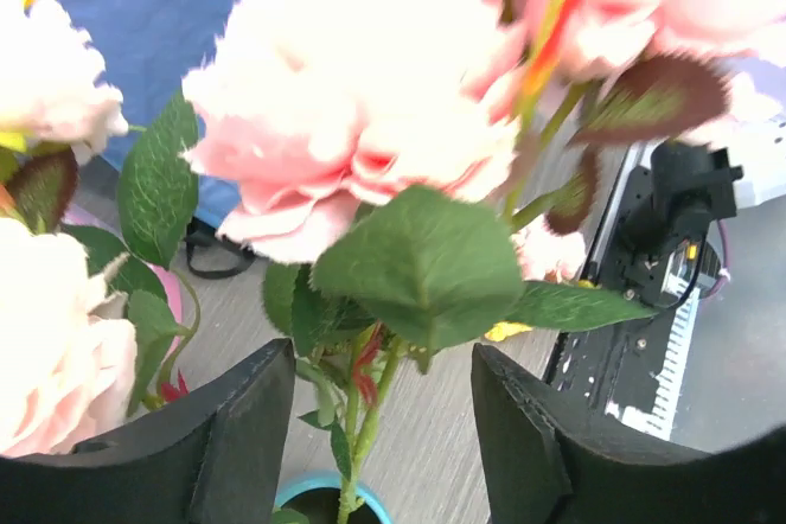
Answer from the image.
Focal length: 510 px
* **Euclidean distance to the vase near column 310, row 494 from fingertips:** 139 mm.
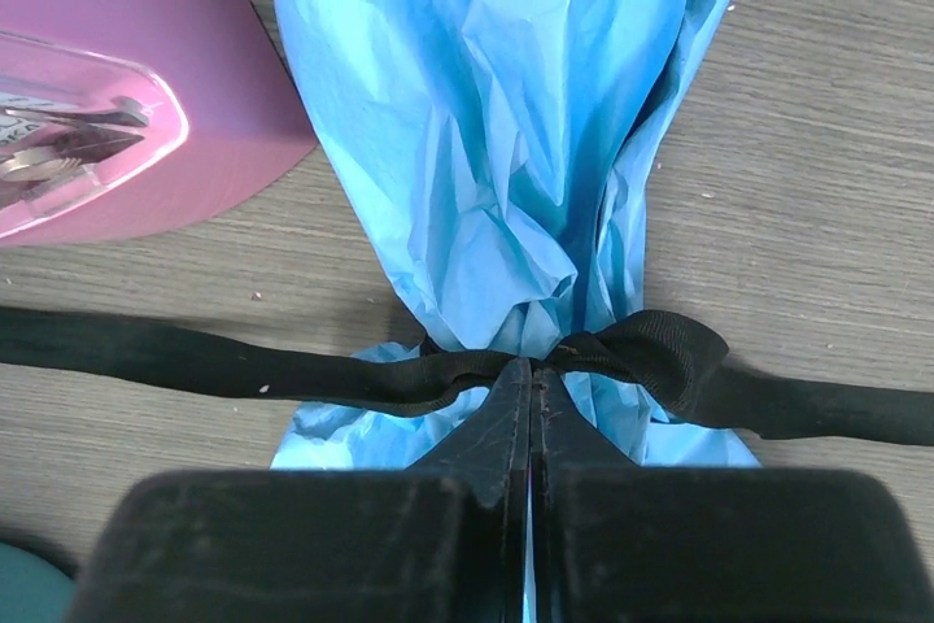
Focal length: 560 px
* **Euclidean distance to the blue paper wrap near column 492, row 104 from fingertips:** 69 mm.
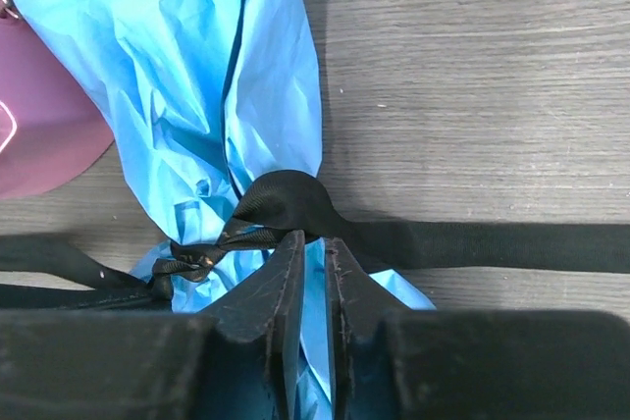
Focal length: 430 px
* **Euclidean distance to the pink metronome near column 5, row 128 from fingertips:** 151 mm.
